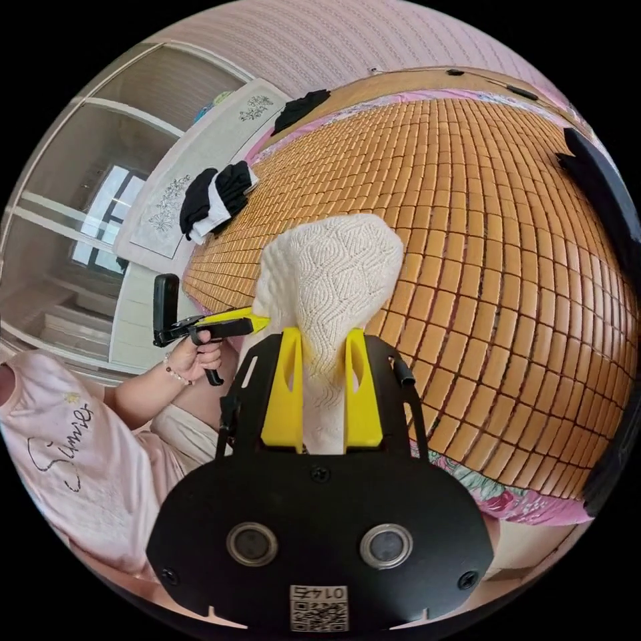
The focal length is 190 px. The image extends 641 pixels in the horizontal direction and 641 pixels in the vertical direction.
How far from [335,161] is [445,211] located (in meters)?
0.358

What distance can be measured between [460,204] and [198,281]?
3.139 ft

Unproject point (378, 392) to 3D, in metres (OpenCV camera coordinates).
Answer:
(0.023, 0.028, 0.075)

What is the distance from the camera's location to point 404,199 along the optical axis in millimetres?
247

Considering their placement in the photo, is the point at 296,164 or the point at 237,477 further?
the point at 296,164

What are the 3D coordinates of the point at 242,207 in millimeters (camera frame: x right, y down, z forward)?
(-336, -496, 648)

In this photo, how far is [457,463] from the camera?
0.466 ft

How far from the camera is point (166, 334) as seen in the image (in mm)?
225

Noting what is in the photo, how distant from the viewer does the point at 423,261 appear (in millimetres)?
212

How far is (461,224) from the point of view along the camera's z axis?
187 mm

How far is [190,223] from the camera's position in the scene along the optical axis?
60.0 cm

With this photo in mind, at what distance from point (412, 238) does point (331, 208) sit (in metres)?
0.197

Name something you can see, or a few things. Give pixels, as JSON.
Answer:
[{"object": "mat", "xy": [501, 267]}, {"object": "cardigan", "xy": [334, 280]}]

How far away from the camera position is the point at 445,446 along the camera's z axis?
15.5 centimetres

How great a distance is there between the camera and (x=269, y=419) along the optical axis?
0.064 m

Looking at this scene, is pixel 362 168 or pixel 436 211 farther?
pixel 362 168

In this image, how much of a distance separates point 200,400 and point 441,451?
0.486 metres
